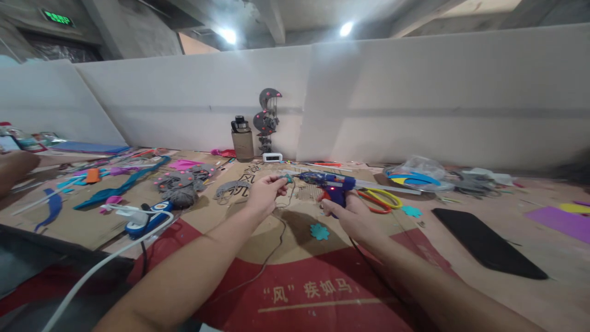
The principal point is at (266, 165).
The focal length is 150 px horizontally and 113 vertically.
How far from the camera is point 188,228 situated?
1.090 ft

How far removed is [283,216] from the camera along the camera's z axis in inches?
14.32

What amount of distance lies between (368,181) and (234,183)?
0.452 m

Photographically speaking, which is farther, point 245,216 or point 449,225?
point 449,225

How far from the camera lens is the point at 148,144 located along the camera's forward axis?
820mm

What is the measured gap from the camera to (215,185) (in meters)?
0.490

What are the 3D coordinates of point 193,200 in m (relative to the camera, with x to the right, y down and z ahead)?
(-0.195, 0.126, 0.390)

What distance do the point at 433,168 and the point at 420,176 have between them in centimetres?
6.2

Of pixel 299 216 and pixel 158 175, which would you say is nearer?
pixel 299 216

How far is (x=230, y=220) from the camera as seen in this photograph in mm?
255

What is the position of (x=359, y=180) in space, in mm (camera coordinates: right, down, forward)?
(313, 73, 491)

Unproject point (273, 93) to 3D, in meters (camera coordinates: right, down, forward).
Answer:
(0.023, -0.301, 0.464)

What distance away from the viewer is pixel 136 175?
0.532 metres

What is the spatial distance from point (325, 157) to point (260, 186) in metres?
0.441

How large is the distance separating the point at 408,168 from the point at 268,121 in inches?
21.04

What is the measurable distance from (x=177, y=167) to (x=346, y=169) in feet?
2.249

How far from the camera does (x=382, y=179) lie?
0.509m

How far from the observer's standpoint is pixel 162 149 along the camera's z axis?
789mm

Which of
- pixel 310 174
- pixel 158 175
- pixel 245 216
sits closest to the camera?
pixel 245 216

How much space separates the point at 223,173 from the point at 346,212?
0.447m

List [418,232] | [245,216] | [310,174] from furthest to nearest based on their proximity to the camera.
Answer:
1. [418,232]
2. [310,174]
3. [245,216]

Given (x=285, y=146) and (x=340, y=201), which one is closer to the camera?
(x=340, y=201)

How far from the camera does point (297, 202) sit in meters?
0.407
